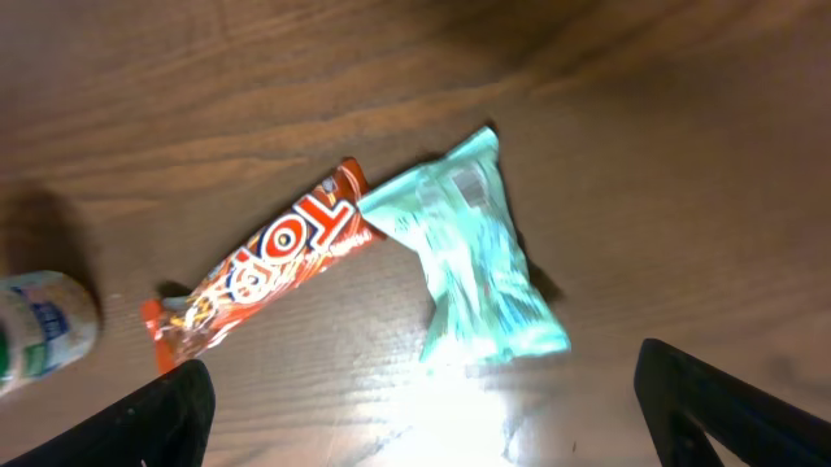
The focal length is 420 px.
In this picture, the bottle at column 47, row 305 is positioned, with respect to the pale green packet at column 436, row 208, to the left.
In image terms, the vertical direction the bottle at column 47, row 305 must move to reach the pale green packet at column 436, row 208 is up.
